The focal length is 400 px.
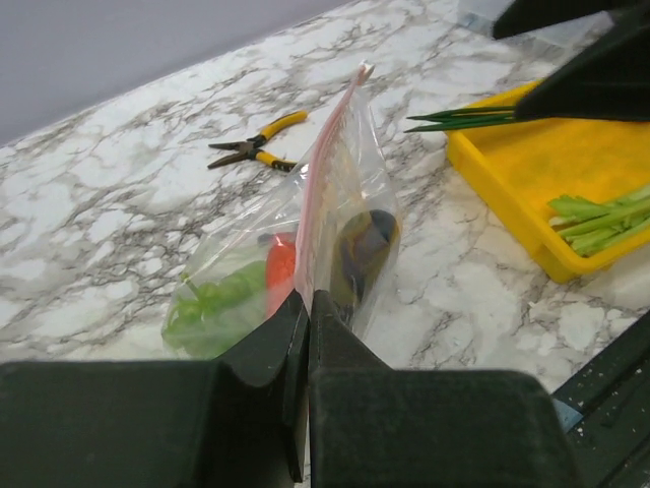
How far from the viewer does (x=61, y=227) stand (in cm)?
50.8

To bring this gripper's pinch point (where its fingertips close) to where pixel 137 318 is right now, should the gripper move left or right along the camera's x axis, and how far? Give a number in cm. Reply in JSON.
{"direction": "left", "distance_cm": 20.2}

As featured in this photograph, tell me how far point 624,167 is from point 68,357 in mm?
697

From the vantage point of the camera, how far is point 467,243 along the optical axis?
0.461 metres

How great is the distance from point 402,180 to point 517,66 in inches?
12.38

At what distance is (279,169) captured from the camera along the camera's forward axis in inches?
21.04

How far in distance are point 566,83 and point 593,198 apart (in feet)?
1.032

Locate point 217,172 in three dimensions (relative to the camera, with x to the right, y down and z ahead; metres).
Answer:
(-0.150, -0.105, 0.544)

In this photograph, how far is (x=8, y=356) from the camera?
417mm

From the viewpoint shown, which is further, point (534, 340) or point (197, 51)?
point (197, 51)

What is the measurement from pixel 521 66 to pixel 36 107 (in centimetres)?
76.5

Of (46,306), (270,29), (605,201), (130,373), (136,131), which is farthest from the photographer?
(270,29)

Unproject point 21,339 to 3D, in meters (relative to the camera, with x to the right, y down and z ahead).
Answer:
(-0.332, 0.098, 0.427)

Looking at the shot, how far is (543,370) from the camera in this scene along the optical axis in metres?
0.380

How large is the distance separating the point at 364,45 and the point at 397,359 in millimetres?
551

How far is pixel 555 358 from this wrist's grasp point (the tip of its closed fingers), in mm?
341

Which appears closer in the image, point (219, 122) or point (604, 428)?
point (604, 428)

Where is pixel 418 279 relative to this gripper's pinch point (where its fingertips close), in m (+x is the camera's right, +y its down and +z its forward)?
(0.107, 0.015, 0.291)

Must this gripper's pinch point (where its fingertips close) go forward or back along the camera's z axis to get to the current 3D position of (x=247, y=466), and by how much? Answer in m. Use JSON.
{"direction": "back", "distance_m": 0.095}

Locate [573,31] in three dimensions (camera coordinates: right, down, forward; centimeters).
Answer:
(38.1, -33.8, 61.1)

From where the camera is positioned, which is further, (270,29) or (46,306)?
(270,29)

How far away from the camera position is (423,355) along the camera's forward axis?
394mm

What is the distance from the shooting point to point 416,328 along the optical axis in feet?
1.344

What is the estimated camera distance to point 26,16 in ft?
1.720

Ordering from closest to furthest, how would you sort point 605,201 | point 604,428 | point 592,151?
point 604,428 → point 605,201 → point 592,151

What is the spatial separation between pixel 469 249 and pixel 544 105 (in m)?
0.231

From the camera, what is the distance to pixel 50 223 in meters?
0.513
